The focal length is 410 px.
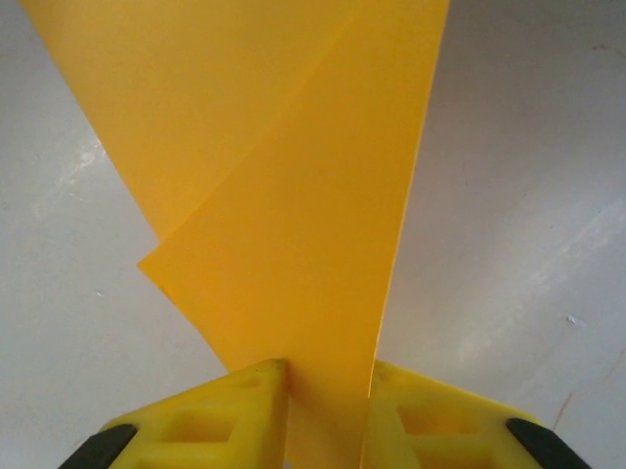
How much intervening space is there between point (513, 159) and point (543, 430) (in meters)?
0.066

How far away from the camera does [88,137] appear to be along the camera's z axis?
0.373 ft

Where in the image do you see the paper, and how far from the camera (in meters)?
[292,187], 0.104 meters

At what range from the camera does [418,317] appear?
109 millimetres

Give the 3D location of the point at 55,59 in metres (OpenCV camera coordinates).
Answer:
(-0.072, -0.049, 0.113)

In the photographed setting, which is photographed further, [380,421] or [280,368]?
[280,368]

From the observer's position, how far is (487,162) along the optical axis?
10.4 centimetres

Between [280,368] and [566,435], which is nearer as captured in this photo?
[280,368]

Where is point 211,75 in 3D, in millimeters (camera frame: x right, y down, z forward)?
(-27, -42, 107)

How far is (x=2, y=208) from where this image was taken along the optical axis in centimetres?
11.8

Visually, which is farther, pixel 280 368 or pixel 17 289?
pixel 17 289

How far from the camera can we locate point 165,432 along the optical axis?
6.3cm

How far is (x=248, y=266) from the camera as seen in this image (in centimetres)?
10.7

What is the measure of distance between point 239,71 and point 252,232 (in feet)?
0.138

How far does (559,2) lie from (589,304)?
7.6 cm

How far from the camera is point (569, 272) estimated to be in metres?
0.104

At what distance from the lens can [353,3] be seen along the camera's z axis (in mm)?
101

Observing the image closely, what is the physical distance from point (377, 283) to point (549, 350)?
0.158ft
